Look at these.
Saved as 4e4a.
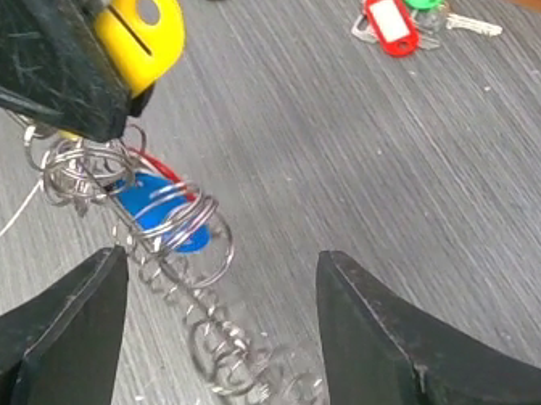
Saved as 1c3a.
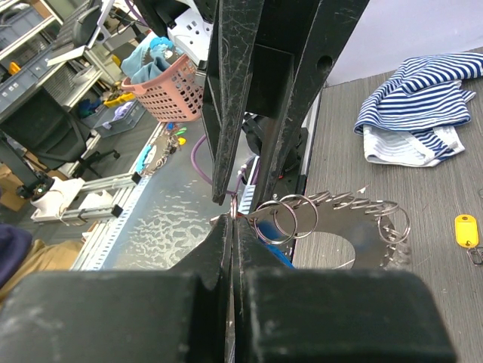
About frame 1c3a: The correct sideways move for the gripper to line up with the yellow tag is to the right.
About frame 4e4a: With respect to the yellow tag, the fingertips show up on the right side of the frame.
